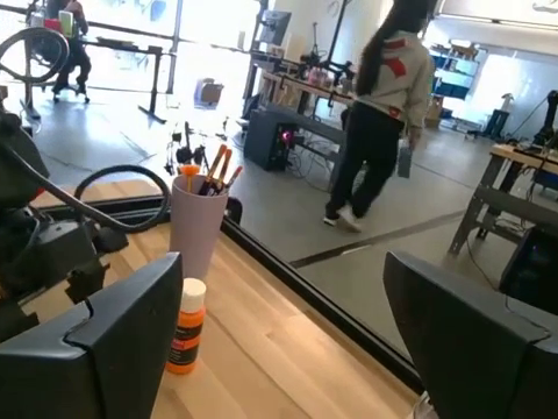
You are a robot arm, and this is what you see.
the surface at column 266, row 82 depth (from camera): 3.71 m
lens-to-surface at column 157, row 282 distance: 0.08 m
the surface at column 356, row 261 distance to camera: 2.43 m
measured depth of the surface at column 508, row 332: 0.07 m
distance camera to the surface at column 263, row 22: 3.92 m
